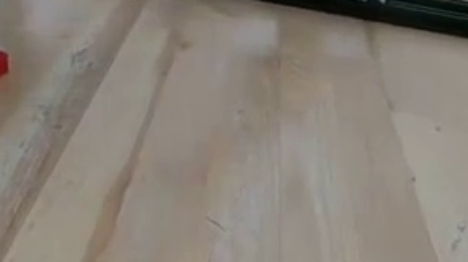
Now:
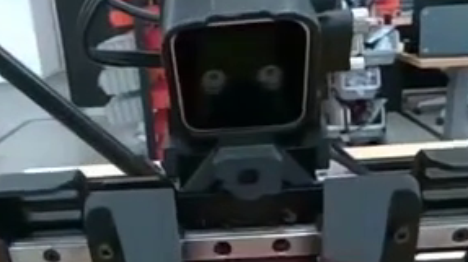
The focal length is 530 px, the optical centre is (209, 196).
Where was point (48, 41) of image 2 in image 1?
out of view
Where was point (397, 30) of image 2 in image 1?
out of view
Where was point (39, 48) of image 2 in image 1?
out of view
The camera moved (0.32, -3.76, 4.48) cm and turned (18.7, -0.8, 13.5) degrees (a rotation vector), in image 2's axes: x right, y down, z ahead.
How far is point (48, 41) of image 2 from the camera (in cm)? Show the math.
Same point in image 1: out of view, so can't triangulate
Depth by eye ≈ 464.6 cm
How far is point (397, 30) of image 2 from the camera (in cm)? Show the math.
Same point in image 1: out of view, so can't triangulate
Depth by eye ≈ 210.1 cm
